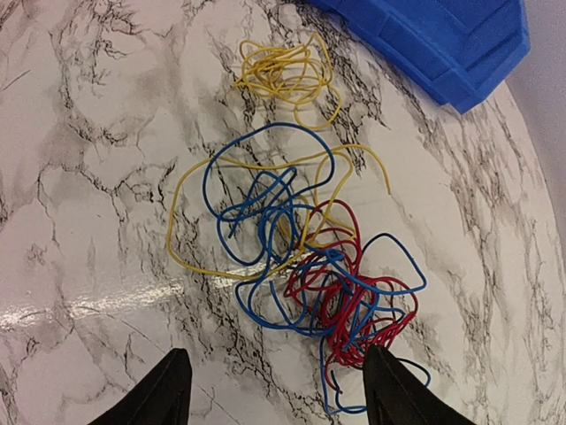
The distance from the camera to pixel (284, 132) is 21.6 cm.
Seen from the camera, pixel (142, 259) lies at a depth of 17.3 cm.
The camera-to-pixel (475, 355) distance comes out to 21.7 cm.
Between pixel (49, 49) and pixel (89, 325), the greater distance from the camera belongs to pixel (49, 49).
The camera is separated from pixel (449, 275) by 22.6 cm.
